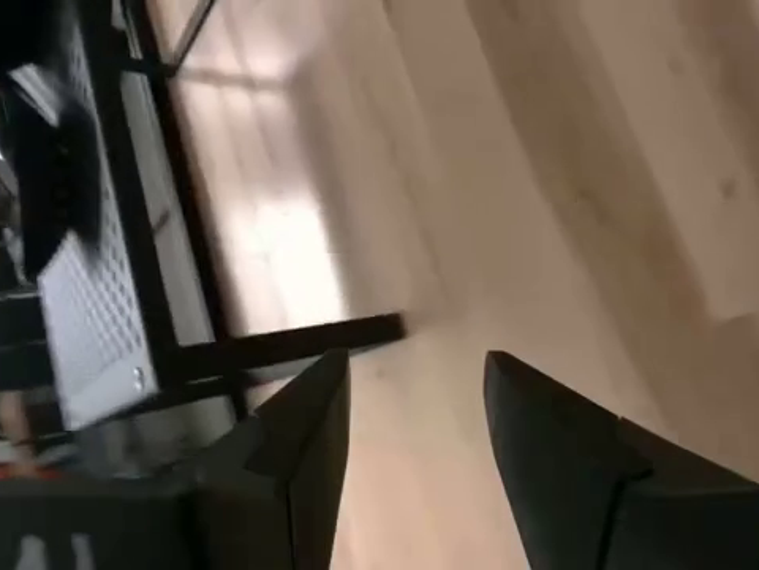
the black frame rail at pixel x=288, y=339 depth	9.5 in.
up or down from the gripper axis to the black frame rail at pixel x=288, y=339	Down.
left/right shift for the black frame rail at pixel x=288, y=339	Left 2.1 in.
